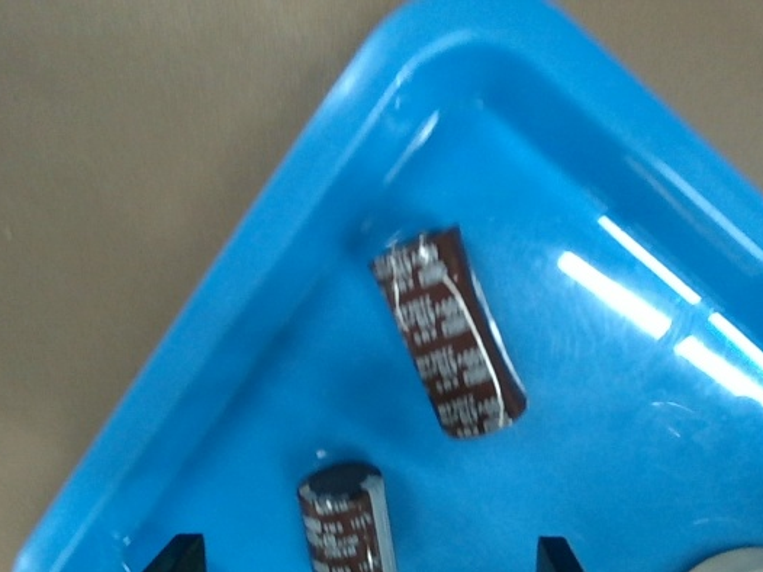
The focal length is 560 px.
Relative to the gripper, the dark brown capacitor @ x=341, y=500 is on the left.
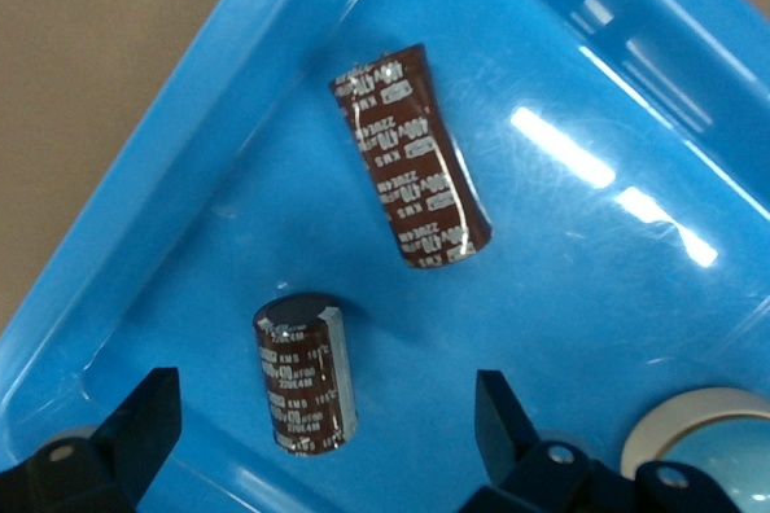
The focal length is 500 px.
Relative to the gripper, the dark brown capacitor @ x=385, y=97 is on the right.
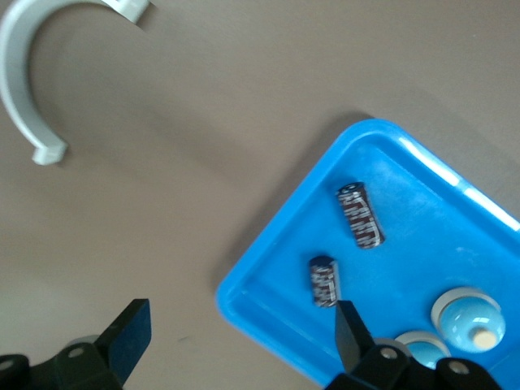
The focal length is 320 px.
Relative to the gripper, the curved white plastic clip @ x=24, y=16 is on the left.
